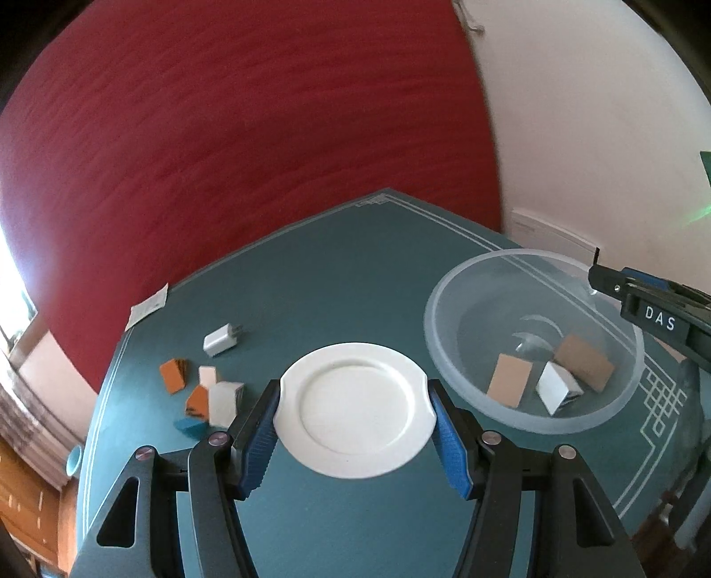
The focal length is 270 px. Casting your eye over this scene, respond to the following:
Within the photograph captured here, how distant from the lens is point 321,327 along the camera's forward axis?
320 mm

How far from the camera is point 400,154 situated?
676 millimetres

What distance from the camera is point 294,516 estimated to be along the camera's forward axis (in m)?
0.156

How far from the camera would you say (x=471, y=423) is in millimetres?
80

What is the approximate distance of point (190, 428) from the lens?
23.0 centimetres

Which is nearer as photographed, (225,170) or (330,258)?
(330,258)

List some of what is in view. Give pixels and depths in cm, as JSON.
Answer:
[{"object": "brown block", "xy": [582, 360], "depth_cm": 16.3}, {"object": "orange block", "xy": [172, 376], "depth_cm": 30.5}, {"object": "bowl", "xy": [430, 329], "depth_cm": 21.7}, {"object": "white charger", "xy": [221, 340], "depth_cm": 32.7}, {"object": "white block", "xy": [556, 391], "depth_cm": 15.5}, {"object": "tan block", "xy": [509, 385], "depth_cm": 17.2}]

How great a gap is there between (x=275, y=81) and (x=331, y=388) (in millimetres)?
707

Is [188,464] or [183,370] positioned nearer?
[188,464]

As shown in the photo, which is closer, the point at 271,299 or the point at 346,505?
the point at 346,505

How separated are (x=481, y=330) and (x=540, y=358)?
6.5cm

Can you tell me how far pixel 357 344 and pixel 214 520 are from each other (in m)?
0.094

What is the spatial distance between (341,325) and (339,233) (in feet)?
0.884

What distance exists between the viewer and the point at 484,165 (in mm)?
766

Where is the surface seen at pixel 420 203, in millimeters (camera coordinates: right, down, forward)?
(141, -209, 528)

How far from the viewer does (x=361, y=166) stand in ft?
2.175

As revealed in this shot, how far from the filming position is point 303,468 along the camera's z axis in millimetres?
189

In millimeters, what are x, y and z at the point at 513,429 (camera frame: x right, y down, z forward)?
(119, 92, 163)
